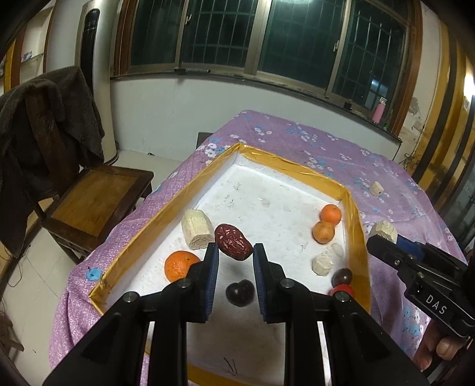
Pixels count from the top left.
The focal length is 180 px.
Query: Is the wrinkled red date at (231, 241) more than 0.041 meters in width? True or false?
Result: false
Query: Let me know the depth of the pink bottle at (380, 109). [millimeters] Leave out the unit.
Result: 927
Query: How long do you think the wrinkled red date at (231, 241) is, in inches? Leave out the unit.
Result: 1
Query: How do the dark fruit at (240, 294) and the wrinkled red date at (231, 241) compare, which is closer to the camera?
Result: wrinkled red date
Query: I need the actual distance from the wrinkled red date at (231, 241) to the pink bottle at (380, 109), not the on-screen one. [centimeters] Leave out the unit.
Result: 154
